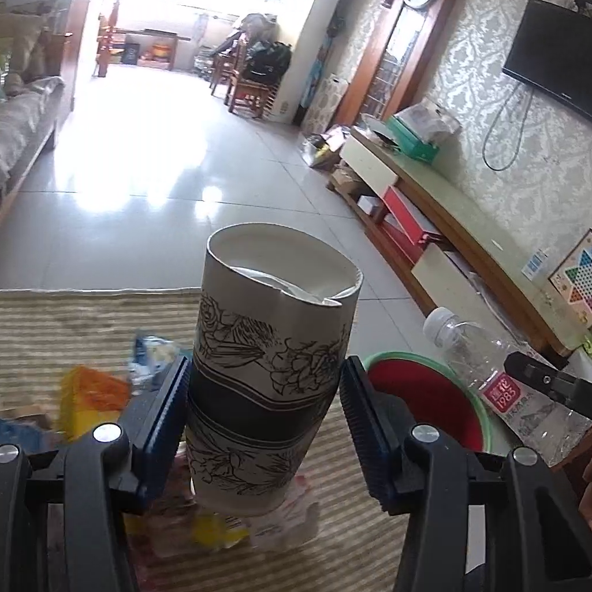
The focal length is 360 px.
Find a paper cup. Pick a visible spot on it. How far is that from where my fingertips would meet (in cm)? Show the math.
Where the fingertips would meet: pixel (266, 371), depth ~ 13.1 cm
Paper cup: pixel (273, 352), depth ~ 8.7 cm
Forward = object depth - fingertip depth = 8.7 - 13.1 = -4.4 cm
Right of the fingertips ~ 0.2 cm
Down from the fingertips ~ -1.7 cm
Total distance = sqrt(forward**2 + right**2 + down**2) = sqrt((-4.4)**2 + 0.2**2 + (-1.7)**2) = 4.7 cm
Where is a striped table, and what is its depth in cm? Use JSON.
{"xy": [25, 317], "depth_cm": 31.3}
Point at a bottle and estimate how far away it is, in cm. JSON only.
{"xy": [498, 381], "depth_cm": 21.1}
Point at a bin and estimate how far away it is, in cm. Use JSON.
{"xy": [429, 398], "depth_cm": 51.6}
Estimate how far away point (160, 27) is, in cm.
331.1
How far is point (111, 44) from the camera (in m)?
2.650
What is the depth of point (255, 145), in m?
2.255
